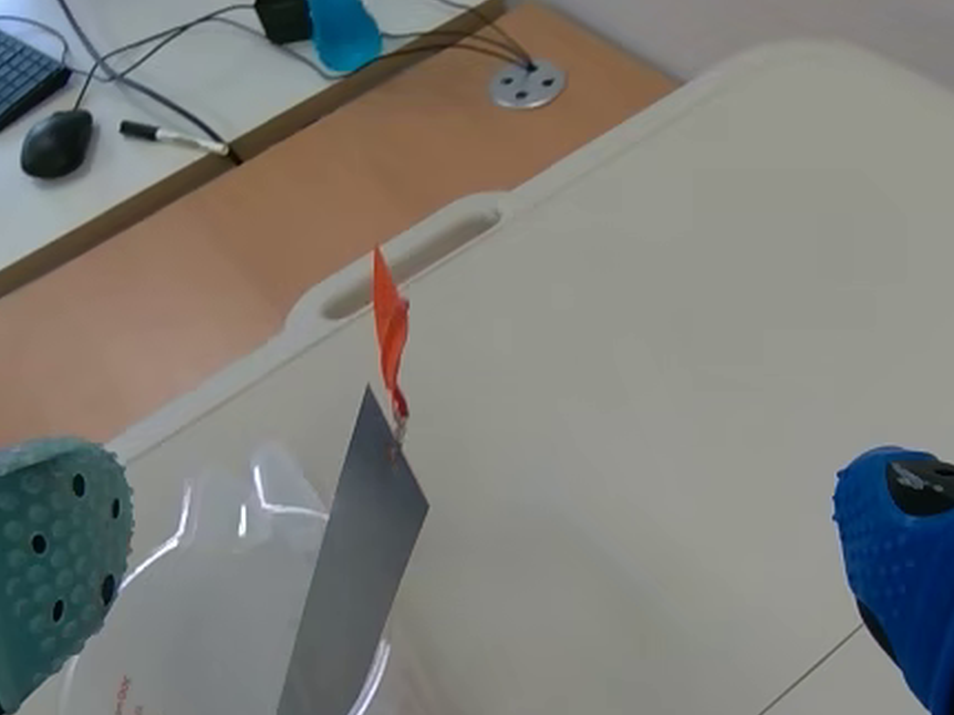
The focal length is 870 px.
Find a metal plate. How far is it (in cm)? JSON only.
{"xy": [519, 89], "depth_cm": 84.0}
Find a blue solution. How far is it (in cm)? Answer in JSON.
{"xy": [346, 38], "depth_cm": 86.9}
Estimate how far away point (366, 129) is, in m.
0.841
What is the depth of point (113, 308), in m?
0.750
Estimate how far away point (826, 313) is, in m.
0.374
